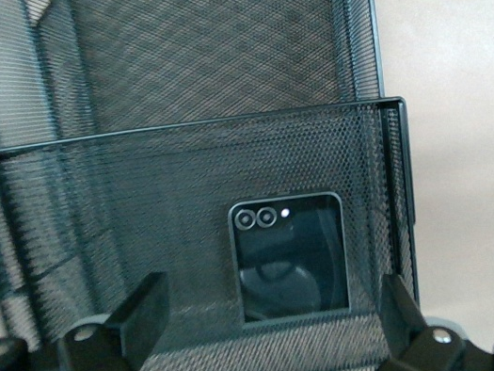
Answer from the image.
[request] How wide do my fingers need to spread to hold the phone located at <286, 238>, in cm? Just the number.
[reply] 7.0
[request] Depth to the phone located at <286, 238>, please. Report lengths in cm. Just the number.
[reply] 22.9
